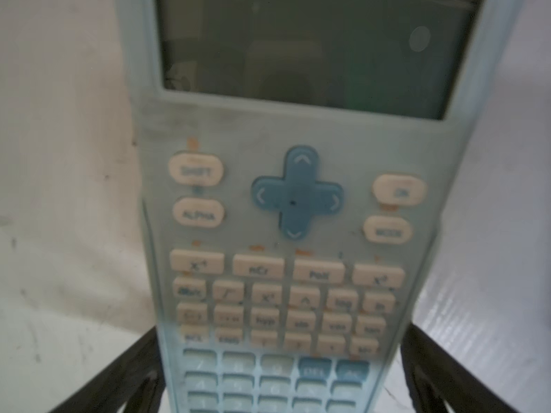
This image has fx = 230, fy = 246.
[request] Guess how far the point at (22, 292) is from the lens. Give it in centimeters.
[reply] ~9.3 cm.
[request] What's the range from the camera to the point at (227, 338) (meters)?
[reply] ~0.073 m.
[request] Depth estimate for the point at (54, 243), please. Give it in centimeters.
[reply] ~8.4 cm.
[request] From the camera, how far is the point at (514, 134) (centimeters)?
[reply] ~6.3 cm.
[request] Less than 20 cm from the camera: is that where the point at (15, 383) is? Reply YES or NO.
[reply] YES.
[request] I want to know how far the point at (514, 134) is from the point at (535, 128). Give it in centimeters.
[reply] ~0.6 cm.
